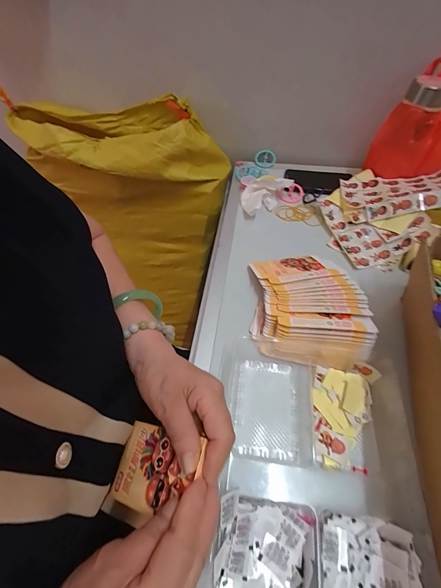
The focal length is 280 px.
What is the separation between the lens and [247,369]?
397 mm

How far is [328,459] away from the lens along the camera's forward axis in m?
0.334

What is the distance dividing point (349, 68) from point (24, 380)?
412mm

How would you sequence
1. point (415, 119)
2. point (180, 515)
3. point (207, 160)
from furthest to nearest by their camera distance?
1. point (207, 160)
2. point (415, 119)
3. point (180, 515)

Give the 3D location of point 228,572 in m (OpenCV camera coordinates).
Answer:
(0.007, 0.264, 0.265)

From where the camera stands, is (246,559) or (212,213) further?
(212,213)

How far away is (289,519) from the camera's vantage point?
288 mm

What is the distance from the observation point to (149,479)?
246mm

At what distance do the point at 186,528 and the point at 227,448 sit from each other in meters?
0.060

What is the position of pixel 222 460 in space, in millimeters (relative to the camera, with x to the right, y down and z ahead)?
(2, 138, 231)

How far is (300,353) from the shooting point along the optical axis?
39.5cm

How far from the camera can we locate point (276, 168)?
694 mm

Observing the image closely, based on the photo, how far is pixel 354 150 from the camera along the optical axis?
2.068 feet

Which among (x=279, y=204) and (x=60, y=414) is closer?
(x=60, y=414)

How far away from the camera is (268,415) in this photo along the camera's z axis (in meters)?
0.372

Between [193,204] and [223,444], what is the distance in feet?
1.878

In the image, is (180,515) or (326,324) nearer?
(180,515)

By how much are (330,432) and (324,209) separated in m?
0.422

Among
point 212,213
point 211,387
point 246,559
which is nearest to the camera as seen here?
point 211,387

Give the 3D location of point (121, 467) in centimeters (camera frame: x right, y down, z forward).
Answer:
(-9.5, 16.5, 26.7)

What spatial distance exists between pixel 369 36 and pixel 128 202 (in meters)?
0.602

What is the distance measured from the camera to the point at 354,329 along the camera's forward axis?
376mm

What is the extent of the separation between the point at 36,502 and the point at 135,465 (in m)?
0.092
